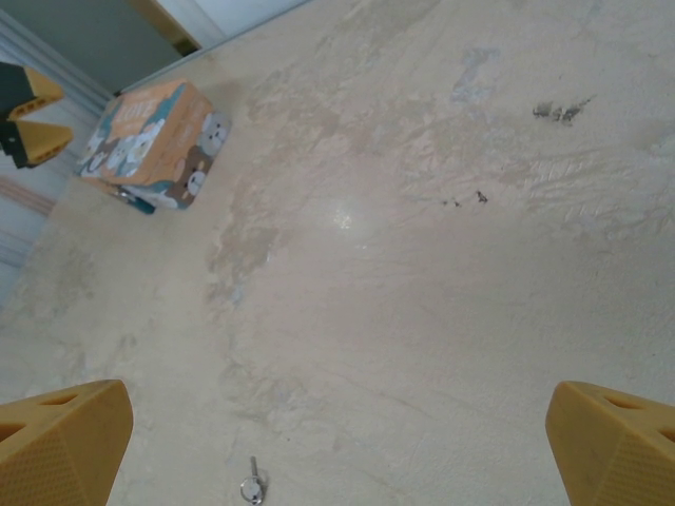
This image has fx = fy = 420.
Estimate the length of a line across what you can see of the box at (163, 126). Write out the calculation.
Physical span ≈ 15.8 cm
Edge pixels: (126, 200), (186, 81)
Span in pixels = √((186 - 126)² + (200 - 81)²) = 133 px
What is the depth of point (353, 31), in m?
0.447
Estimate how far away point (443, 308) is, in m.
0.256
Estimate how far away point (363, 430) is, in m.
0.250
